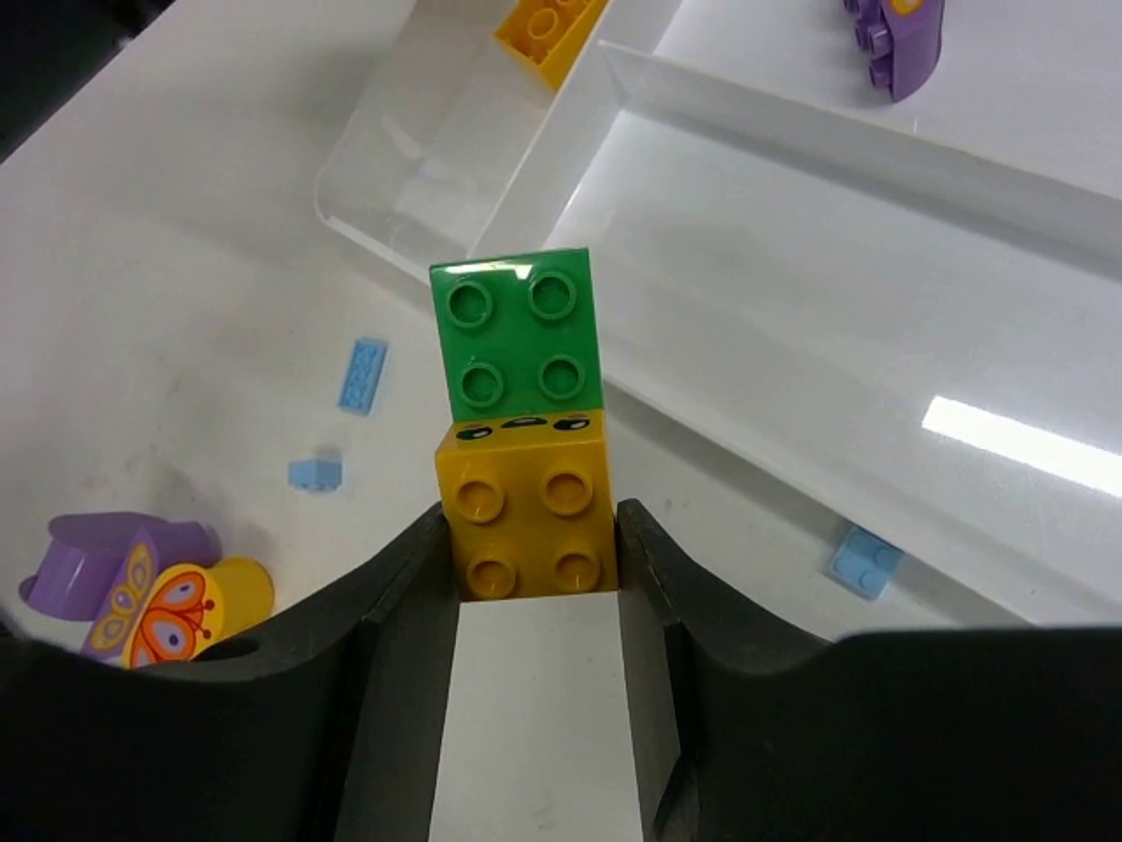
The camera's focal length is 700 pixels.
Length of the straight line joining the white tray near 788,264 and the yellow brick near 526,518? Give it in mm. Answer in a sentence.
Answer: The actual distance between the white tray near 788,264 and the yellow brick near 526,518 is close to 151 mm.
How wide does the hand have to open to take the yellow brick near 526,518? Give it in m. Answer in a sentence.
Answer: Edge to edge, the yellow brick near 526,518 spans 0.031 m.
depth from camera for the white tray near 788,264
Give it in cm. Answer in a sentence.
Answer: The estimated depth of the white tray near 788,264 from the camera is 23.3 cm.
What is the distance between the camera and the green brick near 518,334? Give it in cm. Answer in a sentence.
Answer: The distance between the lens and the green brick near 518,334 is 13.6 cm.
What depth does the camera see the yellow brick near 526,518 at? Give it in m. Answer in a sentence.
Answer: From where the picture was taken, the yellow brick near 526,518 is about 0.127 m away.
